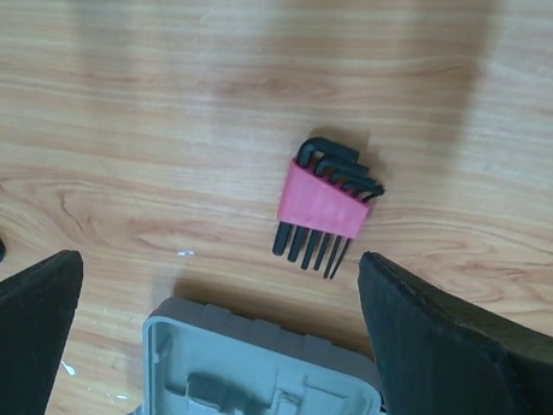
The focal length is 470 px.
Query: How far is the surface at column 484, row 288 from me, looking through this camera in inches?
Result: The estimated depth of the surface at column 484, row 288 from the camera is 8.0 inches.
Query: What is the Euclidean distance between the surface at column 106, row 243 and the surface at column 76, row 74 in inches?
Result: A straight line from the surface at column 106, row 243 to the surface at column 76, row 74 would be 3.6 inches long.
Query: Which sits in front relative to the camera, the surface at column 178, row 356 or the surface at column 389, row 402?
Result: Of the surface at column 178, row 356 and the surface at column 389, row 402, the lower depth value goes to the surface at column 389, row 402.
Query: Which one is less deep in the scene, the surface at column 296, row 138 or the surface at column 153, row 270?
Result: The surface at column 296, row 138 and the surface at column 153, row 270 differ in depth, and the closer of them is the surface at column 296, row 138.
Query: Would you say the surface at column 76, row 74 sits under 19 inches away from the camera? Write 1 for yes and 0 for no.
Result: 1
